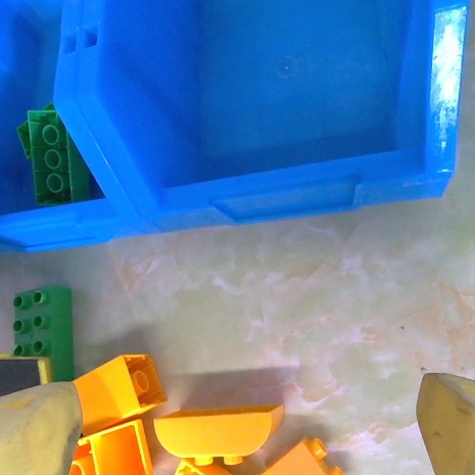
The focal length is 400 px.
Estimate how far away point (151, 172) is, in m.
0.204
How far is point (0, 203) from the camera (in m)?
0.291
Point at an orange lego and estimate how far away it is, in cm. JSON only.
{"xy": [232, 434], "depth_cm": 19.4}
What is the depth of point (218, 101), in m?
0.278
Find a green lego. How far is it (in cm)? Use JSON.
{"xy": [44, 307], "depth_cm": 25.9}
